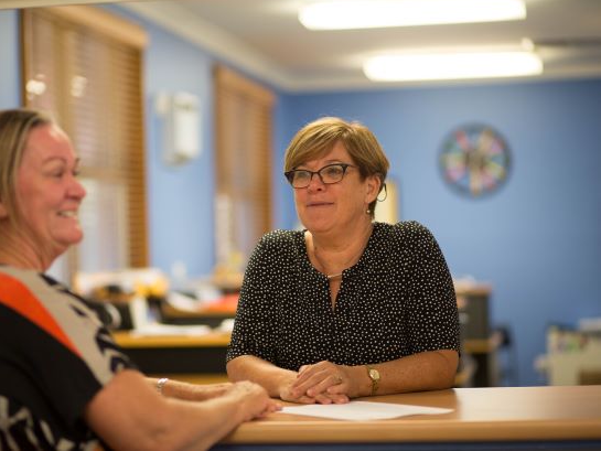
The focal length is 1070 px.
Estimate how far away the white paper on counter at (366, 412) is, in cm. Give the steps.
Edge pixels: (280, 411), (453, 411)
Actual size ≈ 33.9 cm
Size in the image = 453 − 280 = 173 px
Depth = focal length × actual size ÷ size in the image = 1070 × 33.9 ÷ 173 = 209.7 cm
